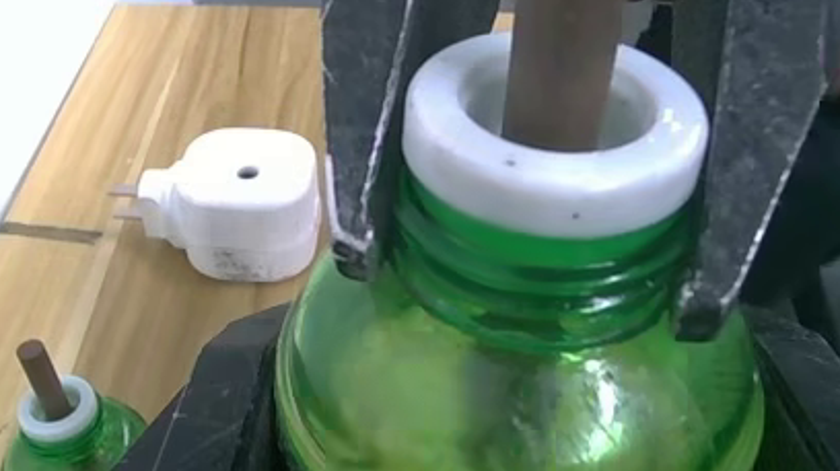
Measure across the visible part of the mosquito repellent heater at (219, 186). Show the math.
Actual span: about 6.1 cm
Endpoints: (219, 130), (219, 278)
Apparent span = 278 - 130 = 148 px
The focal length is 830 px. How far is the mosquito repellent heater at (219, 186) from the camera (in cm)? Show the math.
Depth = focal length * actual span / apparent span = 830 * 6.1 / 148 = 34.2 cm
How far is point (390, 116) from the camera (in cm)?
6.3
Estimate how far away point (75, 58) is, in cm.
46.7
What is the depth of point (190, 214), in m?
0.324
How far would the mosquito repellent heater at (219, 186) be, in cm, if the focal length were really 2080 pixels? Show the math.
Depth = focal length * actual span / apparent span = 2080 * 6.1 / 148 = 85.7 cm
